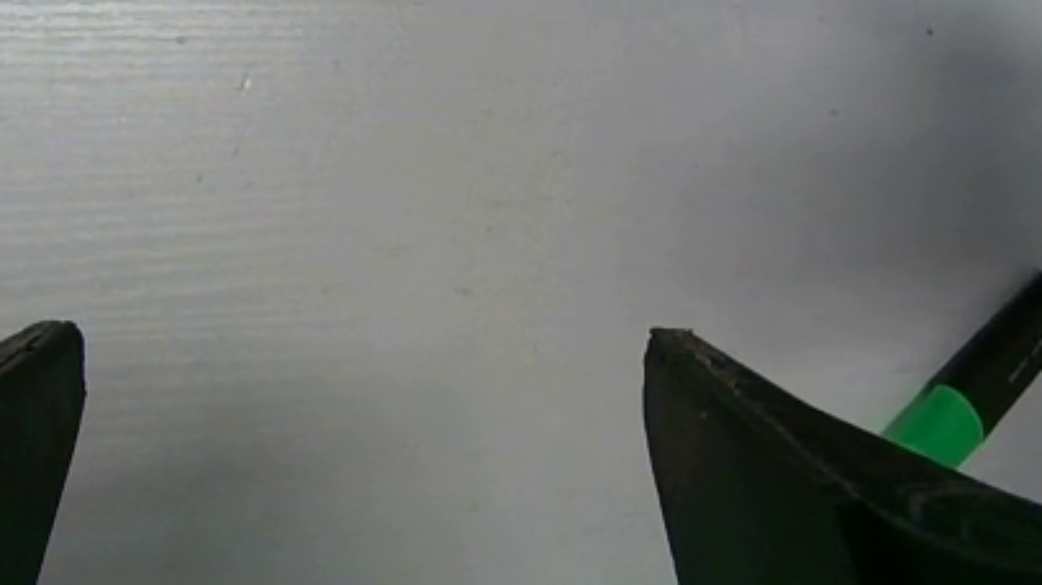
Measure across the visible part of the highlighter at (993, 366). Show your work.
Real size ~ 2.5 cm
Edges: (967, 343), (1022, 393)
Size in pixels = sqrt((1022 - 967)**2 + (393 - 343)**2) = 74 px
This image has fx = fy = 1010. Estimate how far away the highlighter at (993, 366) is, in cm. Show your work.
Distance from the camera = focal length * real size / size in pixels = 1010 * 2.5 / 74 = 34.1 cm
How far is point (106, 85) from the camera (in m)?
0.24
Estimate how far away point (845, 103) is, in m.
0.33
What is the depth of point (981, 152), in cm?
36.1
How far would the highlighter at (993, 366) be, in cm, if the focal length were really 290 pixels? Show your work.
Distance from the camera = focal length * real size / size in pixels = 290 * 2.5 / 74 = 9.8 cm
